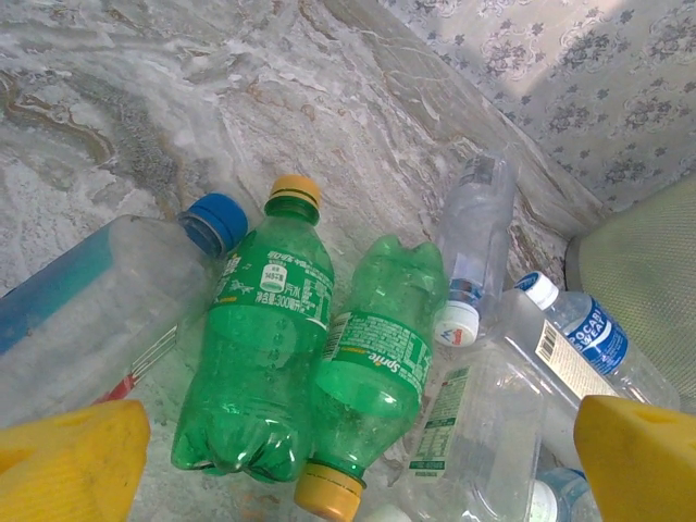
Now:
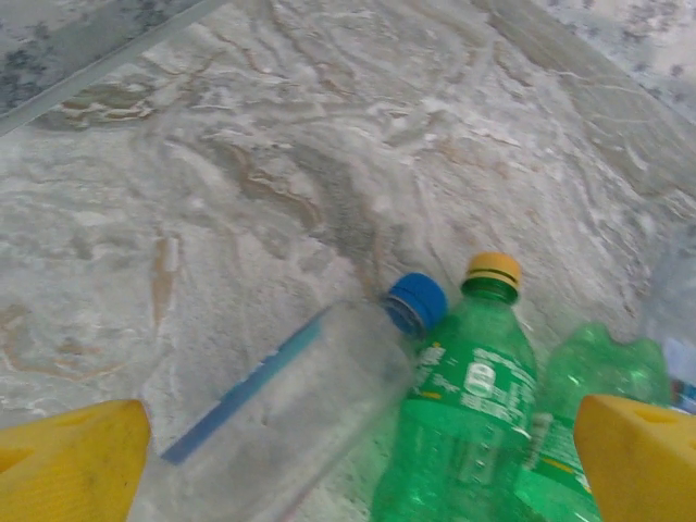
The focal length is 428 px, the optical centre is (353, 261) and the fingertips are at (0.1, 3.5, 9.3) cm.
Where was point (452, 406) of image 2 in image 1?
[248, 304]
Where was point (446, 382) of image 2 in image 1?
[242, 285]
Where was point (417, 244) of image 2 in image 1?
[224, 177]
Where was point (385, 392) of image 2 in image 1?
[179, 298]
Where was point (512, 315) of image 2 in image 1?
[312, 230]
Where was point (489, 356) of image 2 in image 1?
[282, 257]
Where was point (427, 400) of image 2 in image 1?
[225, 305]
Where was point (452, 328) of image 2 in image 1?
[250, 240]
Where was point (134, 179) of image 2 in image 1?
out of view
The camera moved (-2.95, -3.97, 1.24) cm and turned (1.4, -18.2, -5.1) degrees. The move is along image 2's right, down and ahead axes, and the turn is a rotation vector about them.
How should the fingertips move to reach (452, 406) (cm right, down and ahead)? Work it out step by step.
In image 1: (248, 304)
Lens distortion: small
Corrected for the turn = (248, 304) rotated by (-1.4, 18.2, 5.1) degrees = (382, 310)
Shift in y = 310 − 406 = -96 px
Pixels from centre = 310 − 261 = 49 px
Depth = (focal length × move down − pixels from centre × move ahead) ÷ shift = (428 × (-3.97) − 49 × 1.24) ÷ (-96) = (-1699.16 − 60.76) ÷ (-96) = -1759.92 ÷ (-96) = 18.3 cm
Right of the camera = (x − centre x) × depth ÷ focal length = (452 − 353) × 18.3 ÷ 428 = 4.2 cm
Down from the camera = (y − centre y) × depth ÷ focal length = (406 − 261) × 18.3 ÷ 428 = 6.2 cm
Offset = (right, down, depth) − fingertips = (4.2, 6.2, 18.3) − (0.1, 3.5, 9.3) = (4.1, 2.7, 9.0) cm
Would the fingertips close on that exact spot? no
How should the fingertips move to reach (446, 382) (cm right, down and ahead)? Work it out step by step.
In image 1: (242, 285)
Lens distortion: small
Corrected for the turn = (242, 285) rotated by (-1.4, 18.2, 5.1) degrees = (378, 291)
Shift in y = 291 − 382 = -91 px
Pixels from centre = 291 − 261 = 30 px
Depth = (focal length × move down − pixels from centre × move ahead) ÷ shift = (428 × (-3.97) − 30 × 1.24) ÷ (-91) = (-1699.16 − 37.2) ÷ (-91) = -1736.36 ÷ (-91) = 19.1 cm
Right of the camera = (x − centre x) × depth ÷ focal length = (446 − 353) × 19.1 ÷ 428 = 4.2 cm
Down from the camera = (y − centre y) × depth ÷ focal length = (382 − 261) × 19.1 ÷ 428 = 5.4 cm
Offset = (right, down, depth) − fingertips = (4.2, 5.4, 19.1) − (0.1, 3.5, 9.3) = (4.1, 1.9, 9.8) cm
Would the fingertips close on that exact spot? no
